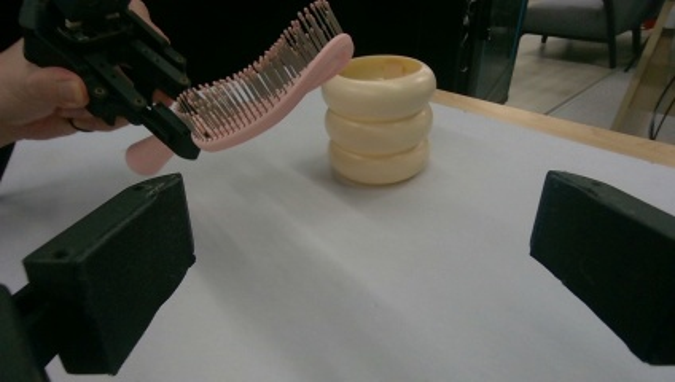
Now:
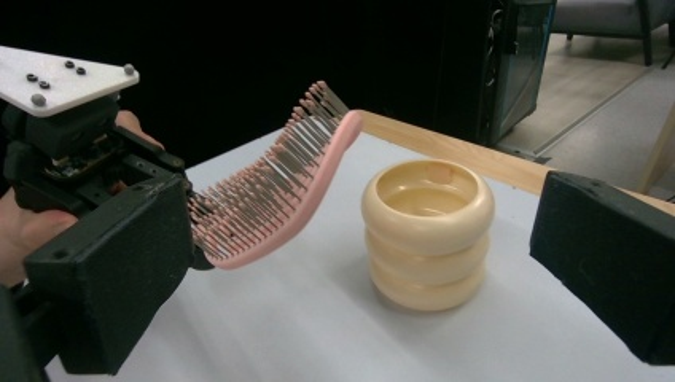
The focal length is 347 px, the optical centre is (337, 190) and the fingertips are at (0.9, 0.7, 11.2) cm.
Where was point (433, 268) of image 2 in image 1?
[383, 134]
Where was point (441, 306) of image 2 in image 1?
[389, 179]
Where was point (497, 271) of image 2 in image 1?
[440, 161]
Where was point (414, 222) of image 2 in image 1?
[367, 87]
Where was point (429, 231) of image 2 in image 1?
[379, 95]
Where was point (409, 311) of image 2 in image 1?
[362, 185]
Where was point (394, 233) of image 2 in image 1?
[350, 100]
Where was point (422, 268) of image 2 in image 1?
[374, 135]
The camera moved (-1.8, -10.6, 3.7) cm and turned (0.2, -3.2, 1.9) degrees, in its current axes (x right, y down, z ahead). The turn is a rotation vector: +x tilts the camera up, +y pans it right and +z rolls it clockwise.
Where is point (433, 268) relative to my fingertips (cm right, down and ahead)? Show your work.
Same point in image 1: (383, 134)
Lens distortion: small
Corrected for the turn = (383, 134) rotated by (-0.2, 3.2, -1.9) degrees = (401, 133)
Shift in y = 133 - 268 = -135 px
Pixels from centre = 133 - 190 = -57 px
Depth = (focal length * move down - pixels from centre * move ahead) / shift = (347 * (-10.6) - (-57) * 3.7) / (-135) = (-3678.2 - (-210.9)) / (-135) = -3467.3 / (-135) = 25.7 cm
Right of the camera = (x - centre x) * depth / focal length = (433 - 337) * 25.7 / 347 = 7.1 cm
Down from the camera = (y - centre y) * depth / focal length = (268 - 190) * 25.7 / 347 = 5.8 cm
Offset = (right, down, depth) - fingertips = (7.1, 5.8, 25.7) - (0.9, 0.7, 11.2) = (6.2, 5.1, 14.5) cm
Would the fingertips close on that exact spot? no
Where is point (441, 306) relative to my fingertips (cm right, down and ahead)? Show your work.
Same point in image 1: (389, 179)
Lens distortion: small
Corrected for the turn = (389, 179) rotated by (-0.2, 3.2, -1.9) degrees = (409, 178)
Shift in y = 178 - 306 = -128 px
Pixels from centre = 178 - 190 = -12 px
Depth = (focal length * move down - pixels from centre * move ahead) / shift = (347 * (-10.6) - (-12) * 3.7) / (-128) = (-3678.2 - (-44.4)) / (-128) = -3633.8 / (-128) = 28.4 cm
Right of the camera = (x - centre x) * depth / focal length = (441 - 337) * 28.4 / 347 = 8.5 cm
Down from the camera = (y - centre y) * depth / focal length = (306 - 190) * 28.4 / 347 = 9.5 cm
Offset = (right, down, depth) - fingertips = (8.5, 9.5, 28.4) - (0.9, 0.7, 11.2) = (7.6, 8.8, 17.2) cm
Would the fingertips close on that exact spot? no
